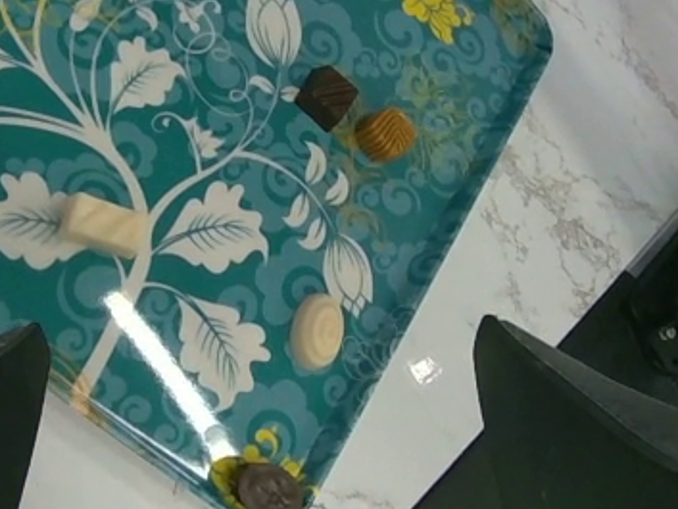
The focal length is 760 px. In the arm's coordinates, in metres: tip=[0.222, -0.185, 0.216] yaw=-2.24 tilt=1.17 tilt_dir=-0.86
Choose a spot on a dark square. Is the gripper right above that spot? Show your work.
Dark square: at (325, 95)
Going straight down, the gripper lands at: (67, 388)
Error right in the picture: about 0.123 m
Error up in the picture: about 0.156 m
Picture right, in the arm's axes = (cos(yaw), sin(yaw)) = (cos(-2.24), sin(-2.24)) = (-0.620, -0.784)
Picture up, in the arm's axes = (-sin(yaw), cos(yaw)) = (0.784, -0.620)
Move = error right * picture right + error up * picture up = 0.123 * (-0.620, -0.784) + 0.156 * (0.784, -0.620) = (0.046, -0.193) m
Goal = tip + move = (0.222, -0.185) + (0.046, -0.193) = (0.268, -0.378) m
Distance to move = sqrt(0.046^2 + (-0.193)^2) = 0.198 m
Lined up (within 0.02 m)? 0.198 >= 0.02, so no
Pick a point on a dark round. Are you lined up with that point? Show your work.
Dark round: at (267, 494)
Going straight down, the gripper lands at: (67, 388)
Error right in the picture: about 0.090 m
Error up in the picture: about -0.046 m
Picture right, in the arm's axes = (cos(yaw), sin(yaw)) = (cos(-2.24), sin(-2.24)) = (-0.620, -0.784)
Picture up, in the arm's axes = (-sin(yaw), cos(yaw)) = (0.784, -0.620)
Move = error right * picture right + error up * picture up = 0.090 * (-0.620, -0.784) + (-0.046) * (0.784, -0.620) = (-0.092, -0.042) m
Goal = tip + move = (0.222, -0.185) + (-0.092, -0.042) = (0.130, -0.227) m
Distance to move = sqrt((-0.092)^2 + (-0.042)^2) = 0.101 m
Lined up (within 0.02 m)? 0.101 >= 0.02, so no
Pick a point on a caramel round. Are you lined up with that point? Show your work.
Caramel round: at (387, 131)
Going straight down, the gripper lands at: (67, 388)
Error right in the picture: about 0.161 m
Error up in the picture: about 0.141 m
Picture right, in the arm's axes = (cos(yaw), sin(yaw)) = (cos(-2.24), sin(-2.24)) = (-0.620, -0.784)
Picture up, in the arm's axes = (-sin(yaw), cos(yaw)) = (0.784, -0.620)
Move = error right * picture right + error up * picture up = 0.161 * (-0.620, -0.784) + 0.141 * (0.784, -0.620) = (0.011, -0.214) m
Goal = tip + move = (0.222, -0.185) + (0.011, -0.214) = (0.233, -0.399) m
Distance to move = sqrt(0.011^2 + (-0.214)^2) = 0.214 m
Lined up (within 0.02 m)? 0.214 >= 0.02, so no
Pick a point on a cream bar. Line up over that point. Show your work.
Cream bar: at (102, 225)
Going straight down, the gripper lands at: (67, 388)
Error right in the picture: about 0.008 m
Error up in the picture: about 0.070 m
Picture right, in the arm's axes = (cos(yaw), sin(yaw)) = (cos(-2.24), sin(-2.24)) = (-0.620, -0.784)
Picture up, in the arm's axes = (-sin(yaw), cos(yaw)) = (0.784, -0.620)
Move = error right * picture right + error up * picture up = 0.008 * (-0.620, -0.784) + 0.070 * (0.784, -0.620) = (0.050, -0.050) m
Goal = tip + move = (0.222, -0.185) + (0.050, -0.050) = (0.272, -0.235) m
Distance to move = sqrt(0.050^2 + (-0.050)^2) = 0.071 m
Already lined up (within 0.02 m)? 0.071 >= 0.02, so no
